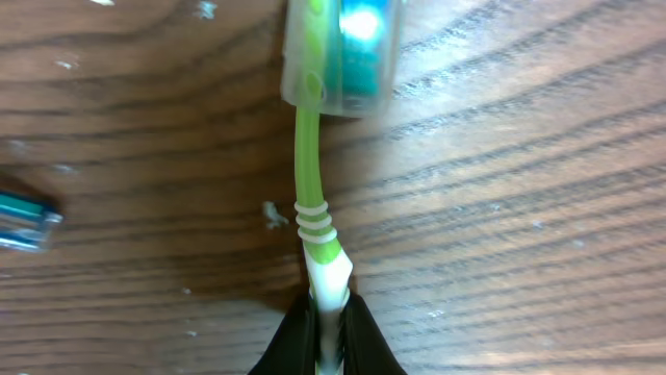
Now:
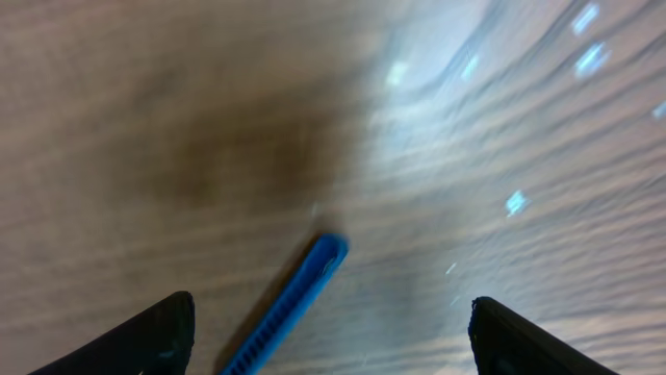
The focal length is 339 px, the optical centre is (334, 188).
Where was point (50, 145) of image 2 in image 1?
out of view
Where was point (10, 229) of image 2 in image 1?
out of view
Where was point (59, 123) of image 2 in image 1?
out of view
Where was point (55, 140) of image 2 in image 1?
out of view
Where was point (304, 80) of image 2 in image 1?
out of view
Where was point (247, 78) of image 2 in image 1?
out of view
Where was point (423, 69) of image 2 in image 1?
out of view
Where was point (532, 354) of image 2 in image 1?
on the gripper
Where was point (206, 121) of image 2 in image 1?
out of view
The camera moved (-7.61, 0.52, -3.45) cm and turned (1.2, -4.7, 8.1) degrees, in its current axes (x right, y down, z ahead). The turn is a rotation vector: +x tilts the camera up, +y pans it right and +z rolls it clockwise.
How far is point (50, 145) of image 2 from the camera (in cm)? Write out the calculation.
In image 1: out of view, so can't triangulate
Depth ~ 12.8 cm
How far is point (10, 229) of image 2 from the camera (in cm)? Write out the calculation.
In image 1: out of view, so can't triangulate
Depth ~ 13.7 cm
